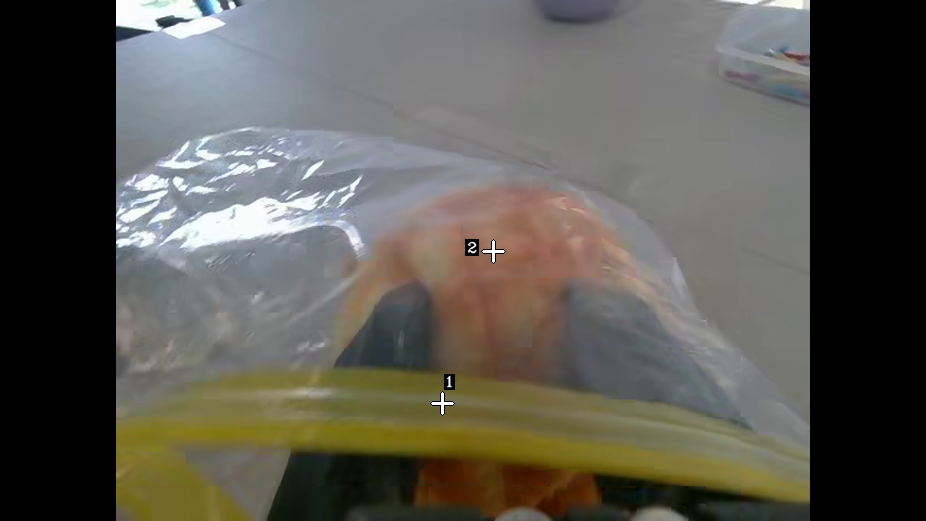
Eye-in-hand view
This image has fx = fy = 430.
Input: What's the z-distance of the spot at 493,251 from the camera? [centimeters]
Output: Roughly 10.5 centimetres.
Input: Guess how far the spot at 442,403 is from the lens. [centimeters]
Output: Roughly 7.2 centimetres.
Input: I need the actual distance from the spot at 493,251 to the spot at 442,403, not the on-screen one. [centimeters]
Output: Roughly 4.4 centimetres.
